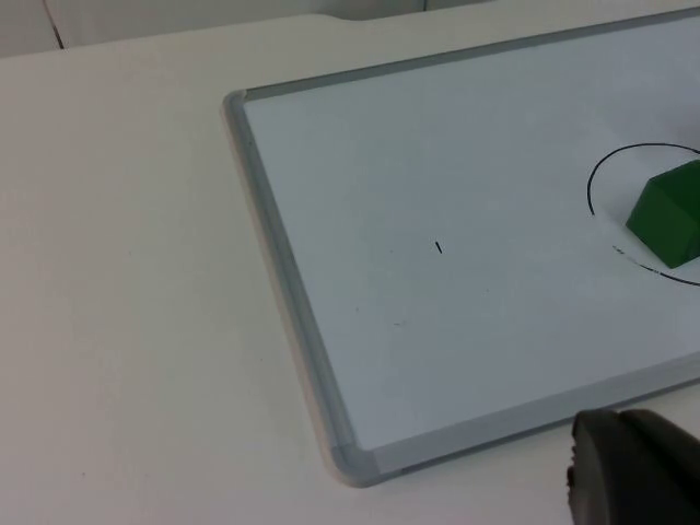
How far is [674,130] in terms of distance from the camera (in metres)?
0.595

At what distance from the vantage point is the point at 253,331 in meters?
0.460

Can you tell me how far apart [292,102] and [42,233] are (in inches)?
9.66

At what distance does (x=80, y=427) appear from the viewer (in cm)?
41.4

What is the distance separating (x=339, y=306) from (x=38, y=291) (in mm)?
215

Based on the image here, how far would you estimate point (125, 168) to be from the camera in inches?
22.27

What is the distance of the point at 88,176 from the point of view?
22.02 inches

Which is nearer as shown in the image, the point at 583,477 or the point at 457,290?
the point at 583,477

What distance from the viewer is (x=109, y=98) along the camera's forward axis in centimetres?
62.7

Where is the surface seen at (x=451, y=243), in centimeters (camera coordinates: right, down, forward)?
(7.3, -2.3, 50.9)

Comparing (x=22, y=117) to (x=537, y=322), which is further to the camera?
(x=22, y=117)

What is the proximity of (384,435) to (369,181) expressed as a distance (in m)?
0.227

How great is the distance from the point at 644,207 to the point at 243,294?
29.9cm

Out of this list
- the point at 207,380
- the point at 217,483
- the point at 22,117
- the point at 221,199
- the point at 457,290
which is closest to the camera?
the point at 217,483

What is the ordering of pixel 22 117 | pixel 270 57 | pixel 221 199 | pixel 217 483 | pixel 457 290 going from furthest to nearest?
pixel 270 57, pixel 22 117, pixel 221 199, pixel 457 290, pixel 217 483

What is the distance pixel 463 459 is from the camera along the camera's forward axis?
0.401 meters

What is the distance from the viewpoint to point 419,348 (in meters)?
0.449

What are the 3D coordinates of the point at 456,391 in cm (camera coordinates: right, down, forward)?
(6.5, 7.5, 42.9)

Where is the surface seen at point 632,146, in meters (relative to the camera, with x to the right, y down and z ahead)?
(0.238, -0.110, 0.581)

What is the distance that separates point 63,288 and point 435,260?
0.883ft

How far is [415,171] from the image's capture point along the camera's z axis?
1.840 feet

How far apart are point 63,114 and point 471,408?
0.449m
